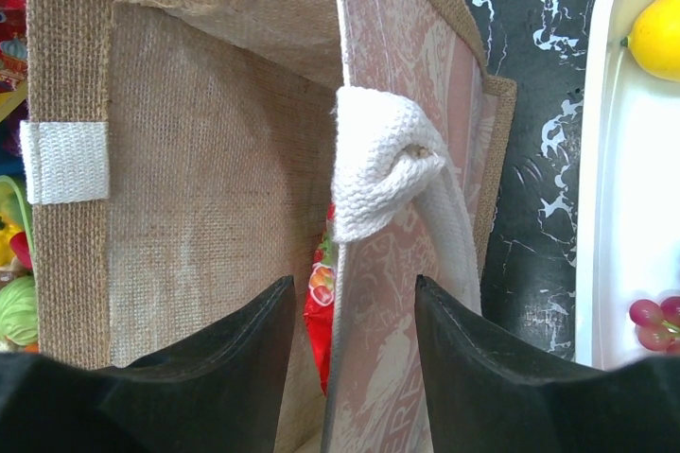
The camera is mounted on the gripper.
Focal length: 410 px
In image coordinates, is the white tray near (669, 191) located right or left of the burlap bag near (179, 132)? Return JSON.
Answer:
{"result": "right"}
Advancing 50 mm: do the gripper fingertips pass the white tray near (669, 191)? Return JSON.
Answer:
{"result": false}
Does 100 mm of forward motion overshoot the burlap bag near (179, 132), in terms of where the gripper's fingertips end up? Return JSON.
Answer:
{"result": true}
